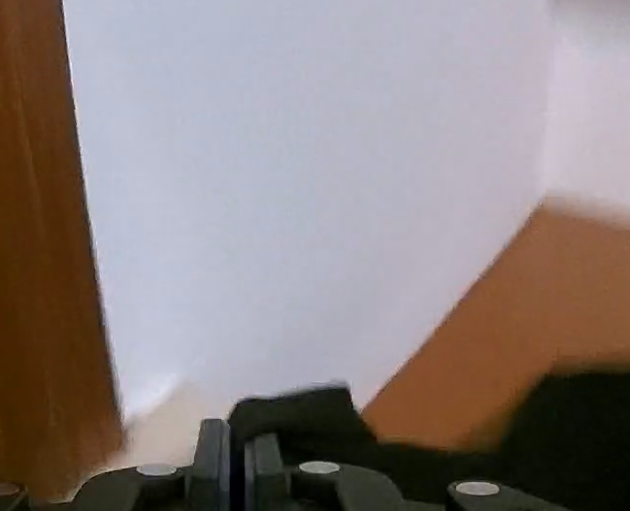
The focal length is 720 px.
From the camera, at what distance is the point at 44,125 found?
171mm

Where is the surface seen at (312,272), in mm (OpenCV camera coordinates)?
(-1, 8, 345)

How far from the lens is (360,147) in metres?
0.358

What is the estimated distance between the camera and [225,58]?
0.262 metres

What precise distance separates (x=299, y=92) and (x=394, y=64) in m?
0.086

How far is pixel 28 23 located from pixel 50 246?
5.9cm

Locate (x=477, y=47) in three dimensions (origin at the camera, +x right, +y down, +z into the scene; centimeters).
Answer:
(10.8, -13.5, 46.0)

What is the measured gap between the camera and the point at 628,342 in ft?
1.611

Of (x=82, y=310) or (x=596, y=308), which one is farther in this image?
(x=596, y=308)

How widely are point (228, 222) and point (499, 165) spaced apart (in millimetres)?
323

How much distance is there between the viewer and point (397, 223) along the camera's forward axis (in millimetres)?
414

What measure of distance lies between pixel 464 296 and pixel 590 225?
7.73 inches

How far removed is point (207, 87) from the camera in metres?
0.257

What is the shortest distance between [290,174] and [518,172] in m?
0.340

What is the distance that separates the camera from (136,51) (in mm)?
225

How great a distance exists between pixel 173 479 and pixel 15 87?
0.106 meters

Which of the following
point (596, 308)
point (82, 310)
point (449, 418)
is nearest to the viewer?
point (82, 310)

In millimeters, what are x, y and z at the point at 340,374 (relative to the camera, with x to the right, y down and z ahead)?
(14, 64, 392)

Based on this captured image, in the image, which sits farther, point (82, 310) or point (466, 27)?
point (466, 27)

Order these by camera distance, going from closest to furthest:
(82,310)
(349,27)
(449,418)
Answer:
1. (82,310)
2. (349,27)
3. (449,418)

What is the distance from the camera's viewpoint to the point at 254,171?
0.290 meters

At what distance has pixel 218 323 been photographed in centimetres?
28.8
